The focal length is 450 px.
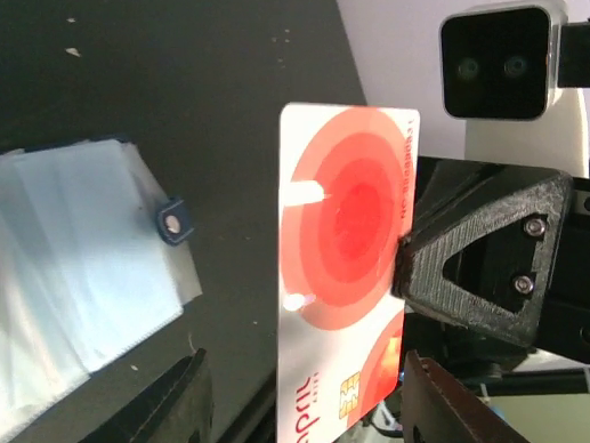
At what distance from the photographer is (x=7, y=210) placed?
175 mm

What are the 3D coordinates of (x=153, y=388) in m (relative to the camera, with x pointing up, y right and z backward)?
(-0.028, -0.024, -0.074)

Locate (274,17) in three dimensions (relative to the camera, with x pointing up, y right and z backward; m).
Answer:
(0.204, -0.020, -0.449)

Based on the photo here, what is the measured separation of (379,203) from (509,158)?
0.106 m

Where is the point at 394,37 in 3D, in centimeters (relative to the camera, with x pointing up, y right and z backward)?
(28.8, 15.5, -69.6)

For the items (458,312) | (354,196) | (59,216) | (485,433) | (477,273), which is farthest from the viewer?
(59,216)

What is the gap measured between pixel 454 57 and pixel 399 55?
0.567 m

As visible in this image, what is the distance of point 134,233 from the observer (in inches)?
8.79

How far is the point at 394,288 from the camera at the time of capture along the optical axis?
125mm

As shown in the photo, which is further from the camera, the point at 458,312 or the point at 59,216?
the point at 59,216

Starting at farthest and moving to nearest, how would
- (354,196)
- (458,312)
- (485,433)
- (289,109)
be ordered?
1. (458,312)
2. (354,196)
3. (289,109)
4. (485,433)

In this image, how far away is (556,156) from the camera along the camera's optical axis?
17.8cm

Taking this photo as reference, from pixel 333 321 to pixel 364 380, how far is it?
28 mm

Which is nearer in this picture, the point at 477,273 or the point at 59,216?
the point at 477,273

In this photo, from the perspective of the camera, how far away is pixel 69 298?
18.9 centimetres

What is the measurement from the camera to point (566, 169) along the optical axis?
0.582ft

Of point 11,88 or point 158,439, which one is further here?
point 11,88

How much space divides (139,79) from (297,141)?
21.3cm

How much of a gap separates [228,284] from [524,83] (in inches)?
8.17

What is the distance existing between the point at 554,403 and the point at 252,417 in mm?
3308

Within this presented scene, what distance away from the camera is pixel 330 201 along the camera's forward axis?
0.321 feet

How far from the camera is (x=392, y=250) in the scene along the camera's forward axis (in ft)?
0.399

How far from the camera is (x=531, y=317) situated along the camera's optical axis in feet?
0.518
